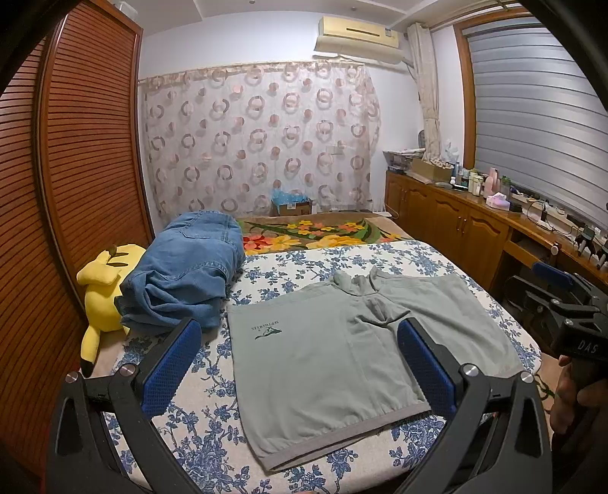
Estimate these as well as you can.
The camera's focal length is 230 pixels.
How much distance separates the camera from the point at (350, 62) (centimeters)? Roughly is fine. 165 cm
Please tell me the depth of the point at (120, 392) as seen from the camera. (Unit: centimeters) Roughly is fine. 5 cm
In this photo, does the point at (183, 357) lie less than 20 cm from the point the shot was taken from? Yes
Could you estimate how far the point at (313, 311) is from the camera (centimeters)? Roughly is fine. 36 cm
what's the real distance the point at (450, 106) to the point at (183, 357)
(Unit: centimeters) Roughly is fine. 244 cm
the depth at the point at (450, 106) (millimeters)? 1474 mm
